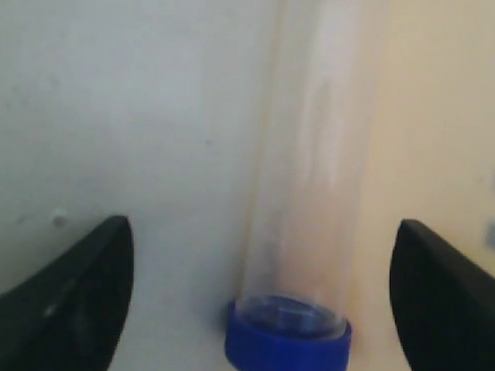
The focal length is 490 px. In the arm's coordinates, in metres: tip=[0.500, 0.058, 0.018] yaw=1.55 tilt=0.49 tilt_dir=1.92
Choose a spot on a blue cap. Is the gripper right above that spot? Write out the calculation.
Blue cap: pixel (289, 350)
Spot straight below the gripper: (238, 229)
Offset right in the picture ~ 0.001 m
Offset up in the picture ~ -0.018 m
Picture right, in the arm's axes = (cos(yaw), sin(yaw)) = (cos(1.55), sin(1.55)) = (0.021, 1.000)
Picture up, in the arm's axes = (-sin(yaw), cos(yaw)) = (-1.000, 0.021)
Move = offset right * picture right + offset up * picture up = 0.001 * (0.021, 1.000) + (-0.018) * (-1.000, 0.021) = (0.018, 0.001) m
Goal = tip + move = (0.500, 0.058) + (0.018, 0.001) = (0.518, 0.059) m
Distance to move = sqrt(0.018**2 + 0.001**2) = 0.018 m
Lined up (within 0.02 m)? 0.018 < 0.02, so yes
